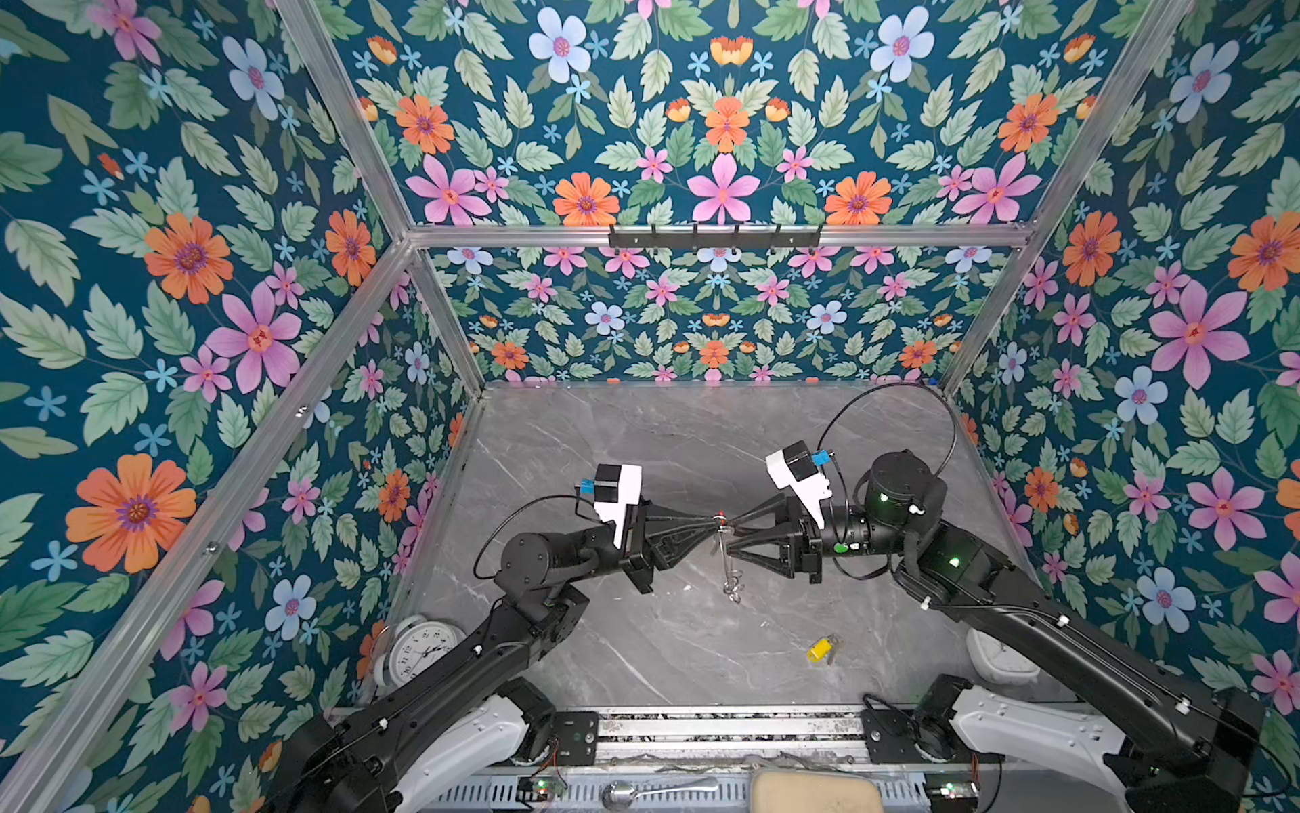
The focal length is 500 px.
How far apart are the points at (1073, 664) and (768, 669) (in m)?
0.477
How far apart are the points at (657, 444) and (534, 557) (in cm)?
63.3
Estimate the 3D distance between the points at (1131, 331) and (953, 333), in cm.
40.1
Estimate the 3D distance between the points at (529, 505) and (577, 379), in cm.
83.5
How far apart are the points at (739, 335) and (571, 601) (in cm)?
76.9
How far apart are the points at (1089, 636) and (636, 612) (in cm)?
64.8
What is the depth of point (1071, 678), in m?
0.453
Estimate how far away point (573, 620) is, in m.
0.581
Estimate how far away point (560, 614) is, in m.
0.564
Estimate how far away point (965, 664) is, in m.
0.828
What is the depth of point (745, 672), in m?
0.821
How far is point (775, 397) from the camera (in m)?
1.208
